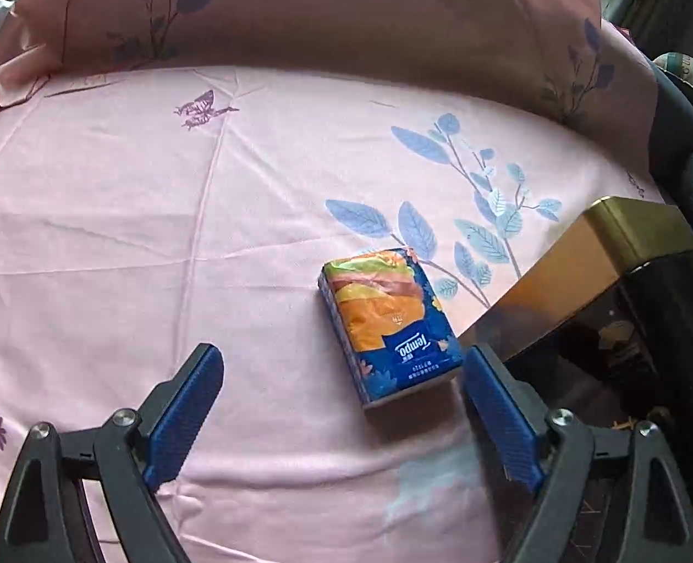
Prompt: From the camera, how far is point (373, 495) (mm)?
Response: 129 mm

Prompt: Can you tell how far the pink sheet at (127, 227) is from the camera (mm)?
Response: 172 mm

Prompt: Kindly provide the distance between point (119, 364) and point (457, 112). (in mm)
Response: 357 mm

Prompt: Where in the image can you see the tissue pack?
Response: (389, 329)

